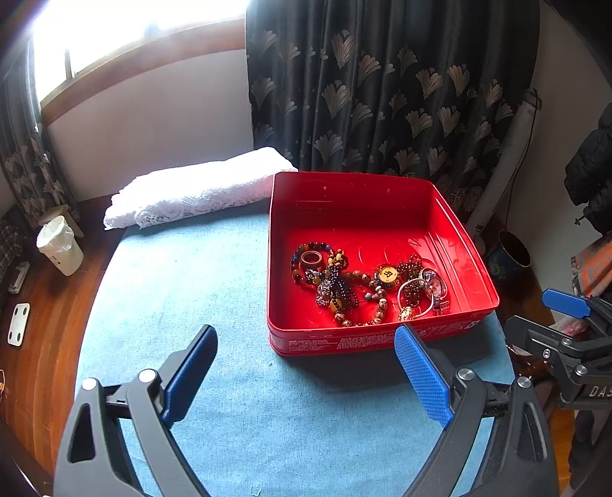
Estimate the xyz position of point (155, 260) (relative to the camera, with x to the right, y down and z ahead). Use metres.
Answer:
(-0.212, 0.001, 0.281)

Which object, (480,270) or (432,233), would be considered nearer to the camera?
(480,270)

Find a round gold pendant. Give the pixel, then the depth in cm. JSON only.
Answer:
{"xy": [387, 274], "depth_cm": 27.9}

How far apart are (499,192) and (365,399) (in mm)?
1124

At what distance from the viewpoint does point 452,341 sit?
0.230 m

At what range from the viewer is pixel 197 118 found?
0.790 meters

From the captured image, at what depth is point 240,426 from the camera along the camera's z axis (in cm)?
17.0

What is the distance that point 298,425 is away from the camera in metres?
0.175

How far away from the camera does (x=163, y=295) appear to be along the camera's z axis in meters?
0.249

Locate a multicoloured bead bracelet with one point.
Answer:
(306,256)

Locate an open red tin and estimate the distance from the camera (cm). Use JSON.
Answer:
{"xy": [367, 199], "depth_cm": 35.1}

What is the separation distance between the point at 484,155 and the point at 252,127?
1.078 meters

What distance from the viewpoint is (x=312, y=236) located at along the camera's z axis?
324 mm

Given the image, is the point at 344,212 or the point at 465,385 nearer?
the point at 465,385

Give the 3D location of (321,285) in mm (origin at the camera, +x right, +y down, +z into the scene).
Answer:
(17, 28, 263)

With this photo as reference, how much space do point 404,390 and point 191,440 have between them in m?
0.216

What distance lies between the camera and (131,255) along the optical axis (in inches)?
11.15

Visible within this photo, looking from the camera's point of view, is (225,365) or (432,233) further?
(432,233)

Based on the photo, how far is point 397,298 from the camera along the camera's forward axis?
0.261 m

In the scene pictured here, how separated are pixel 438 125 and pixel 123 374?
45.67 inches
